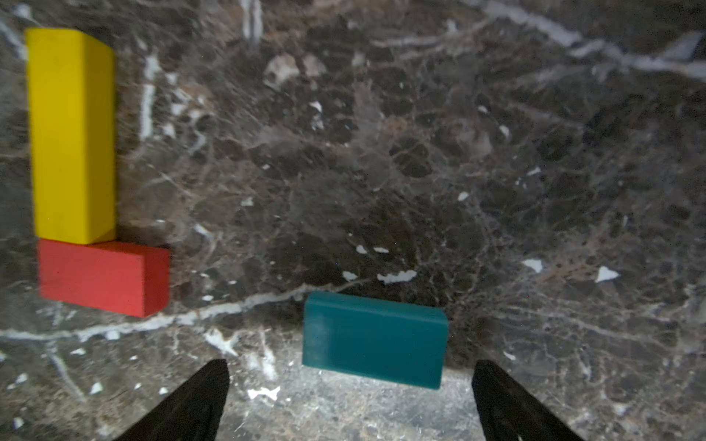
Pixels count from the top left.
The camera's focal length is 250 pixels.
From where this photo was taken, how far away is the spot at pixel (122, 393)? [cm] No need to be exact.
14 cm
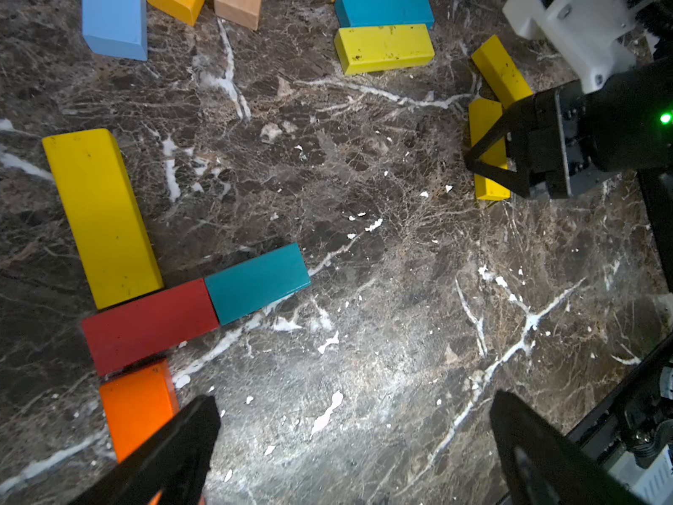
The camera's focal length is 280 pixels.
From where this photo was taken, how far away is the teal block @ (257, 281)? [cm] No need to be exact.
18 cm
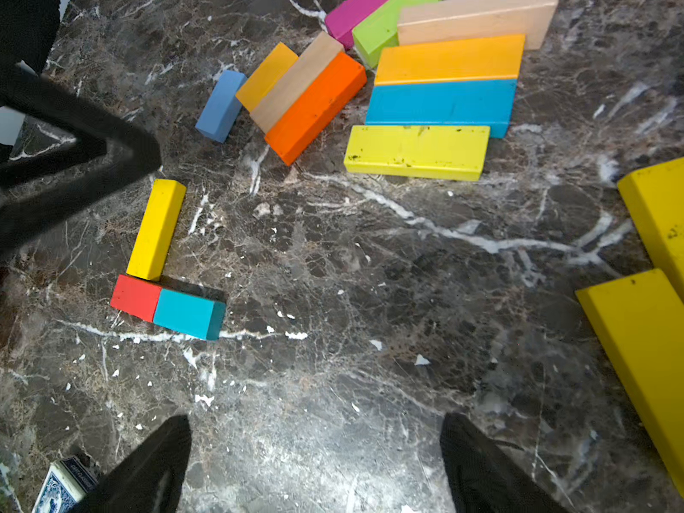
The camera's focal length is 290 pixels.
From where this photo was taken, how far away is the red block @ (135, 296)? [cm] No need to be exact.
24 cm
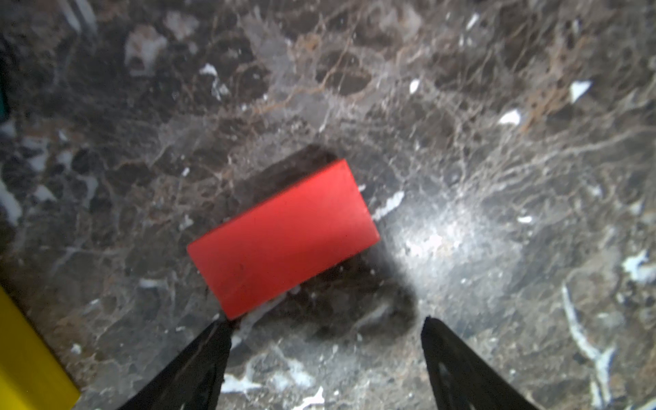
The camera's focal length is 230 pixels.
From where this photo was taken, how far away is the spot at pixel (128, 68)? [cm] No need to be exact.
8 cm
